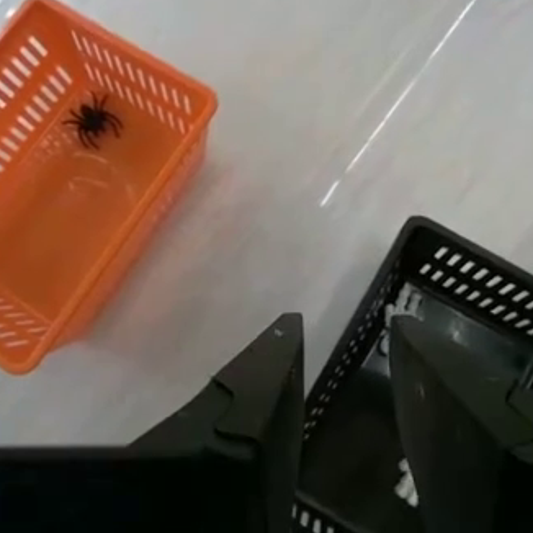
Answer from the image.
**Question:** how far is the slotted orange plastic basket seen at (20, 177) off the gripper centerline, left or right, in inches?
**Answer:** 6.6in to the left

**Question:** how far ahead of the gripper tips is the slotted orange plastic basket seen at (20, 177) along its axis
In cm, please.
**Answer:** approx. 19.3cm

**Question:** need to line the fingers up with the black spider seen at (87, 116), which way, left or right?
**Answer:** left

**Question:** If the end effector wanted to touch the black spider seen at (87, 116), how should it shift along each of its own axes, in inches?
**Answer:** 5.2in to the left, 0.9in up and 8.2in forward

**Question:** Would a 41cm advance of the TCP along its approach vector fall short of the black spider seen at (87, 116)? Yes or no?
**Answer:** no

